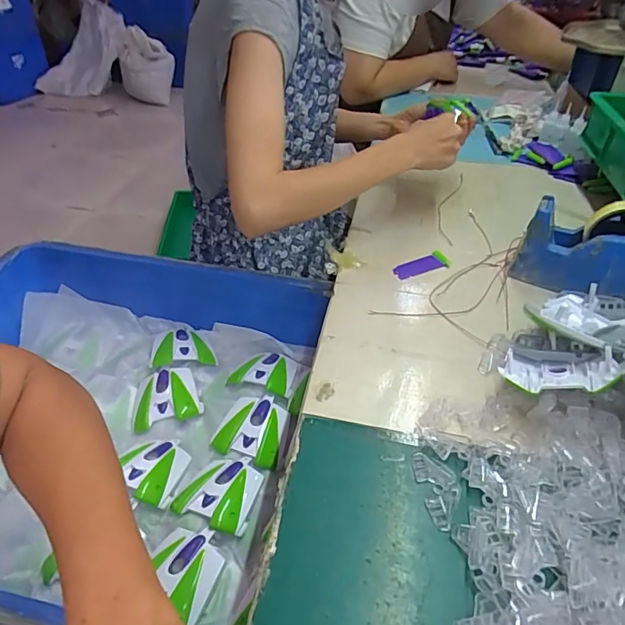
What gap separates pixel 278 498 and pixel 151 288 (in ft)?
1.592

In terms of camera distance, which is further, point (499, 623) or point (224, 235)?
point (224, 235)

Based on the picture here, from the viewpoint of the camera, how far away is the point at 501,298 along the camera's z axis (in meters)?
0.598

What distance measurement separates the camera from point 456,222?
733 mm

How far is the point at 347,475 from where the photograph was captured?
405 mm

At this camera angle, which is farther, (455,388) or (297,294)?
(297,294)

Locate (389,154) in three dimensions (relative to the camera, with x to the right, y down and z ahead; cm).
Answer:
(9.9, -20.5, 62.4)

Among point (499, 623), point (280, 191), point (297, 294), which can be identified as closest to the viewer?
point (499, 623)

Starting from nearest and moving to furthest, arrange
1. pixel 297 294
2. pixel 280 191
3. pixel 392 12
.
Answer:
pixel 280 191 → pixel 297 294 → pixel 392 12

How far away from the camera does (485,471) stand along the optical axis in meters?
0.401

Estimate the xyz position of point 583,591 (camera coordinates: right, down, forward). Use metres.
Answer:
(0.174, 0.178, 0.308)

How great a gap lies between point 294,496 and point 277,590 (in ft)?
0.234

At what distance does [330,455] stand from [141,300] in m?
0.491

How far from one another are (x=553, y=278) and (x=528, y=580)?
382 millimetres

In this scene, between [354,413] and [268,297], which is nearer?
[354,413]

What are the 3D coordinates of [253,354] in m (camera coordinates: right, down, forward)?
(-0.096, 0.067, 0.780)

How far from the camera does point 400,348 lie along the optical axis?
52.2 centimetres

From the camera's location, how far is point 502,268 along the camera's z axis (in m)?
0.634

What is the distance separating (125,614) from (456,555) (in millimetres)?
231

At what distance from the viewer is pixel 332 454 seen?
42.0cm

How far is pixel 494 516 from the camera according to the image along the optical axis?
1.211 ft

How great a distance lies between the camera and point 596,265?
1.845 ft

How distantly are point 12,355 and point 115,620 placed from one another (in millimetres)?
201
